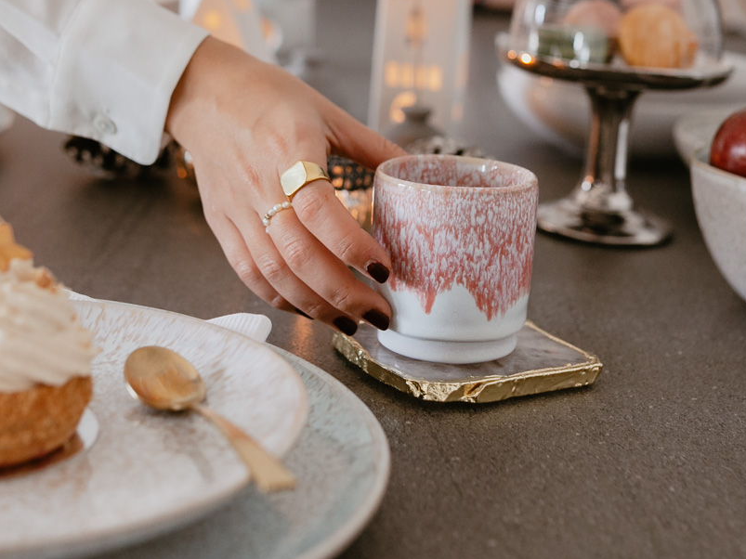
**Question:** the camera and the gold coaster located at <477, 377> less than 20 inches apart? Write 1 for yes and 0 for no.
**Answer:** 0

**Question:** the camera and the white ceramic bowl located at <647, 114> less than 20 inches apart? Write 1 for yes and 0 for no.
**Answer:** 0

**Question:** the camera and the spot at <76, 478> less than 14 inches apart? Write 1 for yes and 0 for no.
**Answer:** 0

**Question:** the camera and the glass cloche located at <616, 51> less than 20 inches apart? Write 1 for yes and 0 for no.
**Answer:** 0

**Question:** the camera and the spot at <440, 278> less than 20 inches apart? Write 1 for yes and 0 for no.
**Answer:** 0

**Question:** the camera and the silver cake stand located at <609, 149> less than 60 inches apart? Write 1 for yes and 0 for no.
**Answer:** 1

